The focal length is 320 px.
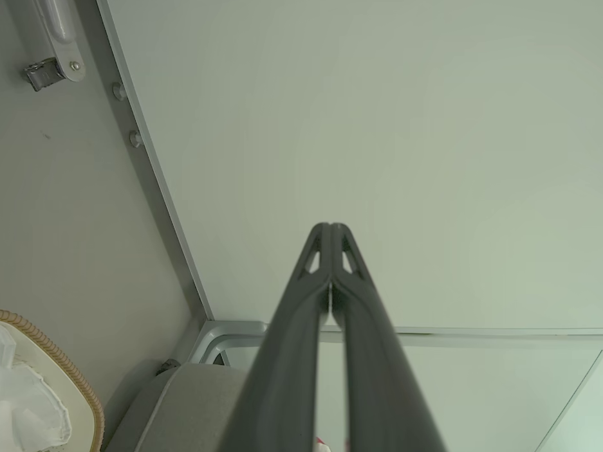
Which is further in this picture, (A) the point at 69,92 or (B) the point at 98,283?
(B) the point at 98,283

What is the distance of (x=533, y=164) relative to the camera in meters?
0.518

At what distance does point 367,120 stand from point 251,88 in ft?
0.672

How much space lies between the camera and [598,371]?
78.7 cm

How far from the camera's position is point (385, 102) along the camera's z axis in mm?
512

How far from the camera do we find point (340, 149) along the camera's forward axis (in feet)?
1.885

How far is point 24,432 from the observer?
392 mm

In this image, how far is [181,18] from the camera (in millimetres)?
482

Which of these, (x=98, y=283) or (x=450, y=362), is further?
(x=450, y=362)

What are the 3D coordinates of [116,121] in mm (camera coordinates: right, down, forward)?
(-362, -205, 622)

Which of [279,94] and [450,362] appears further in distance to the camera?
[450,362]

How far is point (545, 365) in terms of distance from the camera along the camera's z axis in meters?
0.799

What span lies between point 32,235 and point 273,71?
17.44 inches

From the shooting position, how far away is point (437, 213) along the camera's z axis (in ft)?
2.018

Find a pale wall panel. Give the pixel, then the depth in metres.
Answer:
(423,135), 0.532 metres

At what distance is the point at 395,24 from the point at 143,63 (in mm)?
414

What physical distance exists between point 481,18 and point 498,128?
172 mm

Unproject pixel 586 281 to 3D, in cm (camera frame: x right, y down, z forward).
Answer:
(62.3, 12.4, 64.1)
